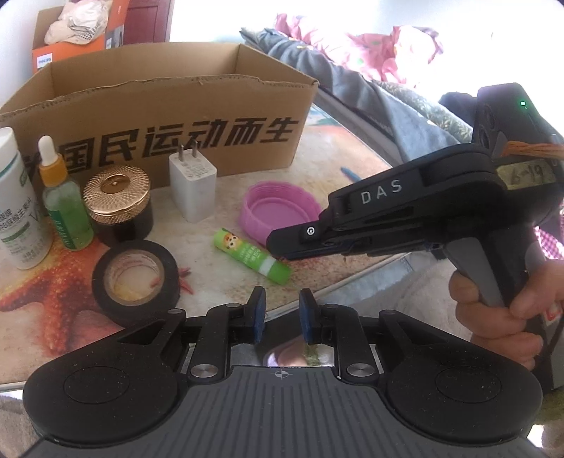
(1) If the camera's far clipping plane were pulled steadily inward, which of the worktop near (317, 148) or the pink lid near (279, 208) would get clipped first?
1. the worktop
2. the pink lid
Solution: 1
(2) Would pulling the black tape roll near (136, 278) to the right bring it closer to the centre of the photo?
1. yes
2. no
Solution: 1
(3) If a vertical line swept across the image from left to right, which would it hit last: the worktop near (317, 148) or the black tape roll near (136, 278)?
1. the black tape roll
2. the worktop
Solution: 2
